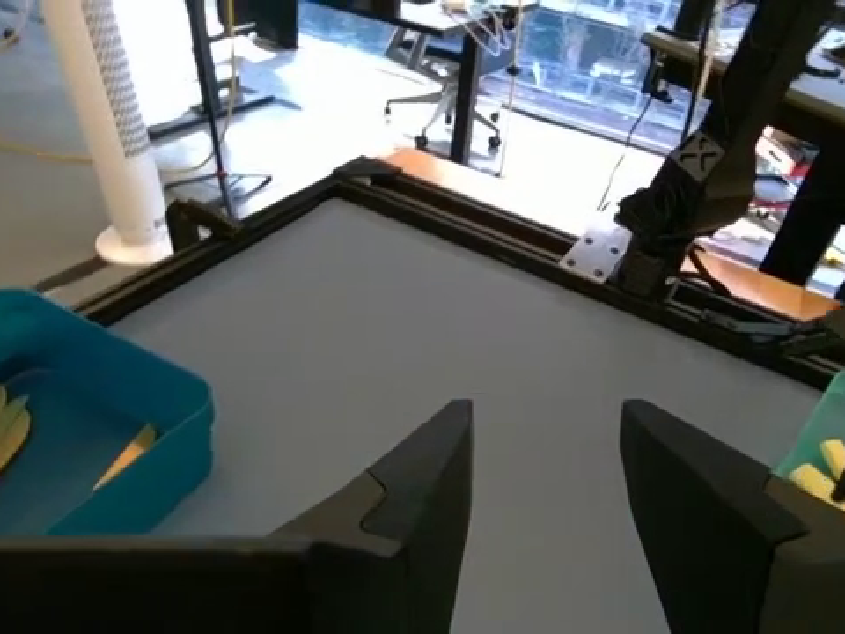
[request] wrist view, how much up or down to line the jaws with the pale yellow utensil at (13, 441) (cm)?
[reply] down: 14.2 centimetres
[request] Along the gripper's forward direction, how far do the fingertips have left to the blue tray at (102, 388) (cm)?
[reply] 26.5 centimetres
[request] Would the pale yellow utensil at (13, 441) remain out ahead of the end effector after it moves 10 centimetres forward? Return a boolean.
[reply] true
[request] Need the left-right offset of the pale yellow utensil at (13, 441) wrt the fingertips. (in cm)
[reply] left: 32.3 centimetres
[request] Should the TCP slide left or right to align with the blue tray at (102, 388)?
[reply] left
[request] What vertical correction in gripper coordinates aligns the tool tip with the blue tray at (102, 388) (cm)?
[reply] down: 12.6 centimetres
